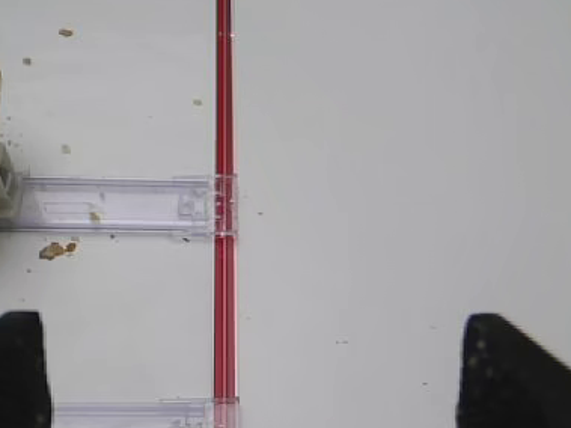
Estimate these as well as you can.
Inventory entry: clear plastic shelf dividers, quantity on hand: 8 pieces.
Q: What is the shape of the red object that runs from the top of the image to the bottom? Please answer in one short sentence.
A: It is a long, narrow, straight strip.
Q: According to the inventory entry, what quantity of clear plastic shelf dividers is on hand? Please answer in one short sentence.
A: The quantity on hand is 8 pieces.
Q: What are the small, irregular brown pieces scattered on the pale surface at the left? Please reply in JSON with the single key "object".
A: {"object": "crumbs"}
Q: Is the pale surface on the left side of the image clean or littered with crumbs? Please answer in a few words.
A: Littered with crumbs.
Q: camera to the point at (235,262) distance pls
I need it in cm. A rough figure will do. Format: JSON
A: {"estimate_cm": 39}
